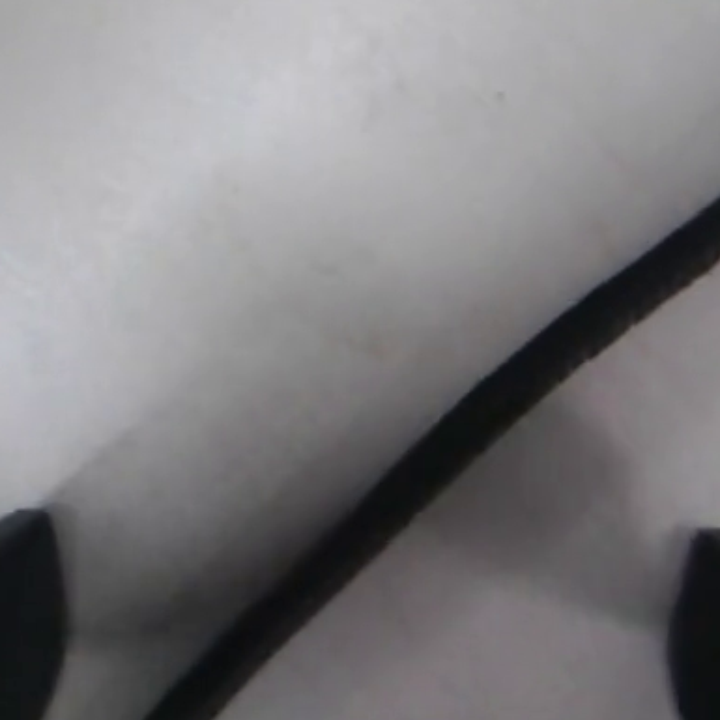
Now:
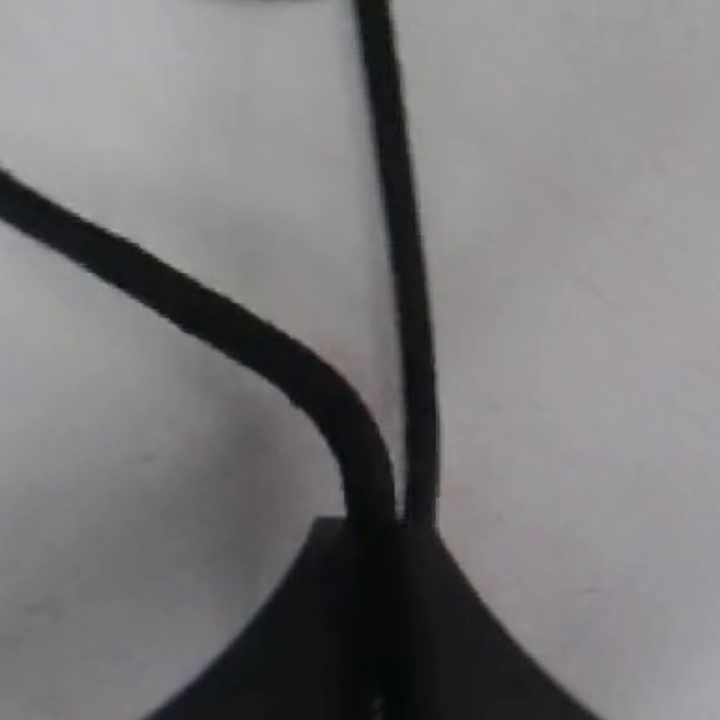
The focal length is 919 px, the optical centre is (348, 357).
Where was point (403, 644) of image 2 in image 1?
on the gripper
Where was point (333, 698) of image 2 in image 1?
on the gripper
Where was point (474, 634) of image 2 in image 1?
on the gripper
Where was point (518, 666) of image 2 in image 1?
on the gripper
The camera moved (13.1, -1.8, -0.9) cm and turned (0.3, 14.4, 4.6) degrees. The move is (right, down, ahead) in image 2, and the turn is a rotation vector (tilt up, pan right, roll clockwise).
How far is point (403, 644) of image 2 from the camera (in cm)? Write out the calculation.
In image 1: it moves with the camera, so can't triangulate
Estimated depth ≈ 9.0 cm
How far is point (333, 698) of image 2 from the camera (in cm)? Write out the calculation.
In image 1: it moves with the camera, so can't triangulate
Estimated depth ≈ 7.5 cm
